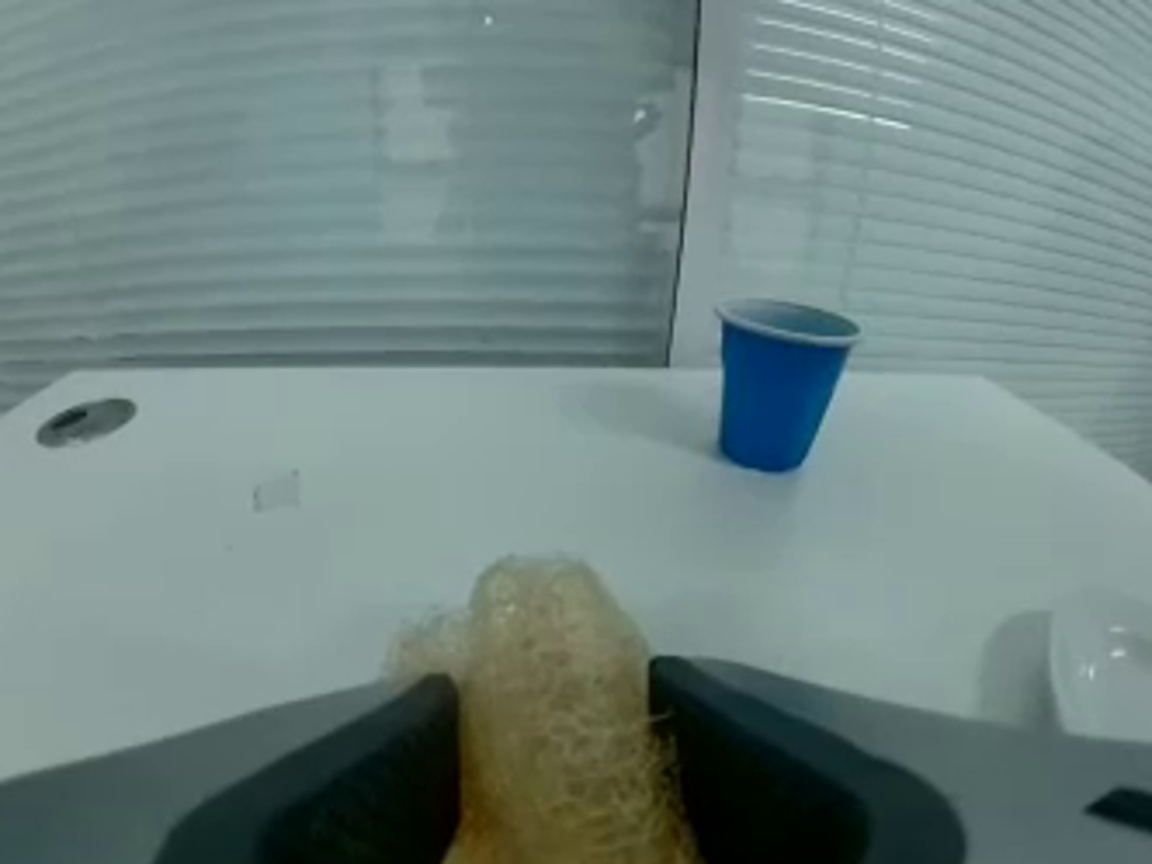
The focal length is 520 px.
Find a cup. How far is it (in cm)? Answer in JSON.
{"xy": [782, 383], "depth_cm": 22.8}
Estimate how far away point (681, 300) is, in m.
0.401
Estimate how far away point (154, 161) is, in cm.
33.9
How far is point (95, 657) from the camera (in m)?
0.133
